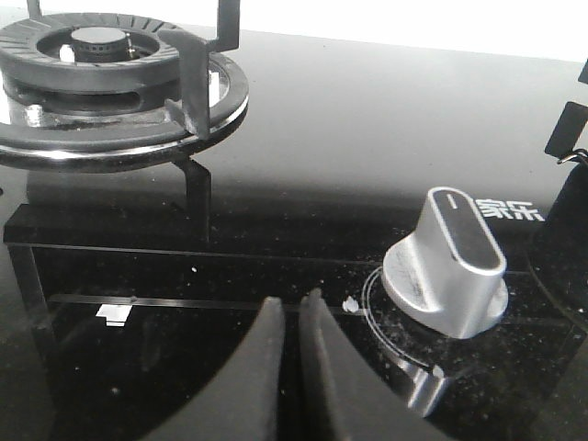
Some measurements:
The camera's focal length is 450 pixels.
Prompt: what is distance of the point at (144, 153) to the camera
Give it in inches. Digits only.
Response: 9.9

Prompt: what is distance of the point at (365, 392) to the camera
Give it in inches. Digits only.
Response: 2.9

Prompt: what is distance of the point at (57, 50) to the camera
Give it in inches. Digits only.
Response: 12.0

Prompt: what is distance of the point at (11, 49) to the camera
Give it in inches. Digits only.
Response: 10.9

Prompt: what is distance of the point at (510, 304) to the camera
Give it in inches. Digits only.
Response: 7.0

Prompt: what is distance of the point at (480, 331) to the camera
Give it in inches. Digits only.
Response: 5.9

